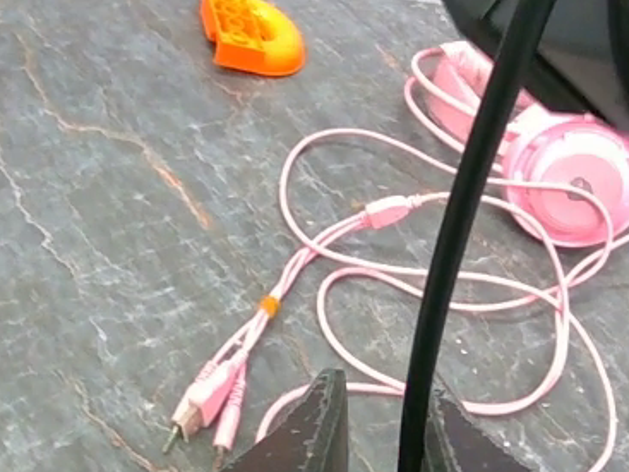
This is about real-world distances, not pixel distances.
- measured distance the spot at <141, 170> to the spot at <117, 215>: 1.6 inches
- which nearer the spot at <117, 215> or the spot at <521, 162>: The spot at <117, 215>
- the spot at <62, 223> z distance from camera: 15.7 inches
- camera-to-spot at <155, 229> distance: 16.4 inches
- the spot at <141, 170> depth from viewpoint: 17.6 inches
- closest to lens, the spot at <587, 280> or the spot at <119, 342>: The spot at <119, 342>
